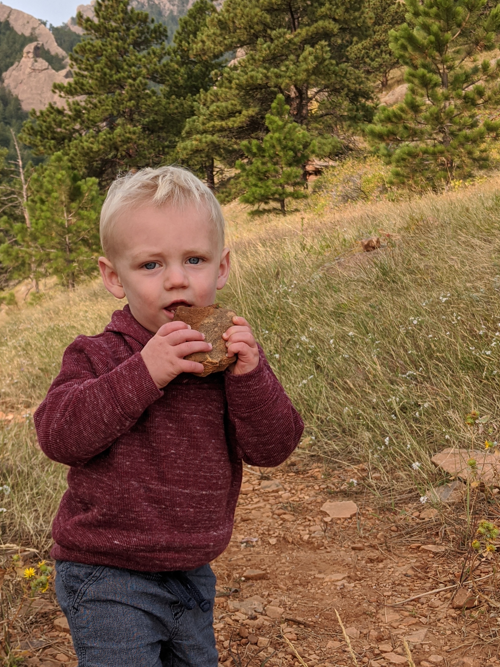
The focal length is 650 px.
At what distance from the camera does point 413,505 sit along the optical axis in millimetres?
2933

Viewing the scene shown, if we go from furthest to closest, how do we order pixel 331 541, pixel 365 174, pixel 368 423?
1. pixel 365 174
2. pixel 368 423
3. pixel 331 541

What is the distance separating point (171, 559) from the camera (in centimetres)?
148

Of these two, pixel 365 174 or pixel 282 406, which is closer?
pixel 282 406

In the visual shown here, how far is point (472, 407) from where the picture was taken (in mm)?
3042

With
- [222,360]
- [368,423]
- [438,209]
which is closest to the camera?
[222,360]

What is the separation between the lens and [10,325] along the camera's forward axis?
11.5 m

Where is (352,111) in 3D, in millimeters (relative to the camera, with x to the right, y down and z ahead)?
(2914, -6316, 18102)

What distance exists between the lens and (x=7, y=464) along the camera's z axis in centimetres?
334

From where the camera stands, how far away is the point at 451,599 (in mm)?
2343

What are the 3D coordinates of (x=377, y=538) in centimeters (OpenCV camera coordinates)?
(55, 87, 283)

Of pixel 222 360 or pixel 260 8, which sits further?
pixel 260 8

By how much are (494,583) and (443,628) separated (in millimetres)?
283

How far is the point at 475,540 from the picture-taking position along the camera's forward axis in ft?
7.77

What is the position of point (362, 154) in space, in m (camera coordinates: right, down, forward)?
(3.22, -5.12, 18.25)

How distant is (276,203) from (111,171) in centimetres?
819

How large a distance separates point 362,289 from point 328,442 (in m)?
1.57

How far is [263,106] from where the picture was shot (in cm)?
1774

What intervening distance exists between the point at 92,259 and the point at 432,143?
8.32 m

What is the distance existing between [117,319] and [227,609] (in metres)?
1.38

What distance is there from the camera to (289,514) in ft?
10.5

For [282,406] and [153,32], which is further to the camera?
[153,32]

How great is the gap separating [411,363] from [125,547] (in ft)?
8.38
